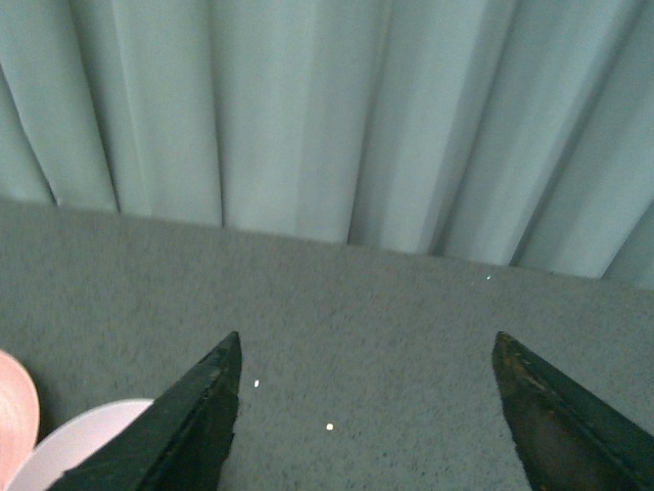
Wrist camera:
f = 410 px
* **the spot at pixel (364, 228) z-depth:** 57.9 cm.
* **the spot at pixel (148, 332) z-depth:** 39.7 cm.
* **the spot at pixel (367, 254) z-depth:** 54.0 cm.
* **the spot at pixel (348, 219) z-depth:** 55.4 cm.
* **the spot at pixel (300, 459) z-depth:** 31.5 cm.
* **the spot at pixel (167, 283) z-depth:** 45.3 cm.
